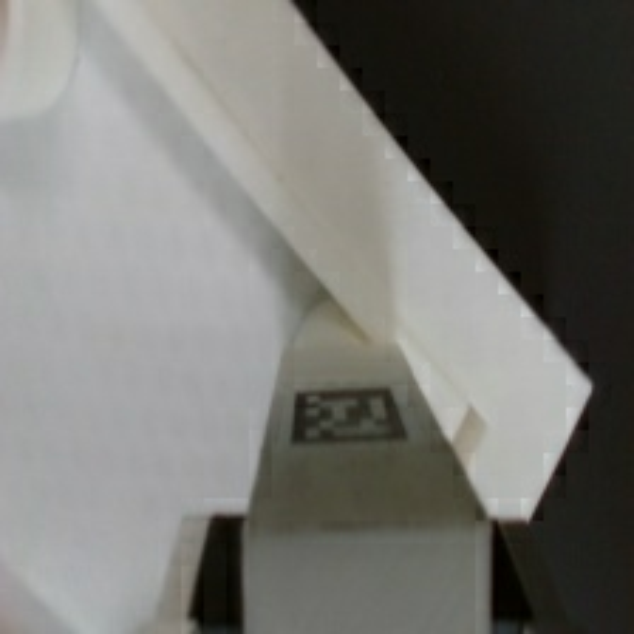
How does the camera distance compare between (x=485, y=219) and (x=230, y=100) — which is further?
(x=485, y=219)

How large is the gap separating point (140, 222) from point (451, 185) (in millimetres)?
97

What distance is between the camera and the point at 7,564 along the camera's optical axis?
0.16 m

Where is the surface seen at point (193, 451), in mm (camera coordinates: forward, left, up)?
(153, 44, -27)

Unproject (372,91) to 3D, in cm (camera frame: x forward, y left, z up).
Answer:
(13.3, -1.5, 3.7)

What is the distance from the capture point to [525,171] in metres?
0.14

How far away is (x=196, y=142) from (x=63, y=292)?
53 mm

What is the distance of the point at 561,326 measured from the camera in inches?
5.61

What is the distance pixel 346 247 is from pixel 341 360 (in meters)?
0.02

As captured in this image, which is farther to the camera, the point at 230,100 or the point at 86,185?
the point at 86,185

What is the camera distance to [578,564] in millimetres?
156

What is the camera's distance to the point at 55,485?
15.8cm

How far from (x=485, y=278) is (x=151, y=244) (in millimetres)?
100

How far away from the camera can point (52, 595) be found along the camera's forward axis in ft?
0.54

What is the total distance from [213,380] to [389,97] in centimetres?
7.6

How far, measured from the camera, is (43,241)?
143 mm

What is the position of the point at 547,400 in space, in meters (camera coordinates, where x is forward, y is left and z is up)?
(0.118, -0.060, -0.013)

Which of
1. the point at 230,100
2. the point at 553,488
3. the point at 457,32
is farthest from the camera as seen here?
the point at 553,488

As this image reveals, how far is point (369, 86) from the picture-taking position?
13.3 centimetres

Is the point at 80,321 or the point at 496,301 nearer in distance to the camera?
the point at 496,301

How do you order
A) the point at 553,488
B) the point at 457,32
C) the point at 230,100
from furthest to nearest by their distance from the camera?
the point at 553,488
the point at 457,32
the point at 230,100

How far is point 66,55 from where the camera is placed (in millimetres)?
124

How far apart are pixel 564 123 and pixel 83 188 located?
14.6 cm
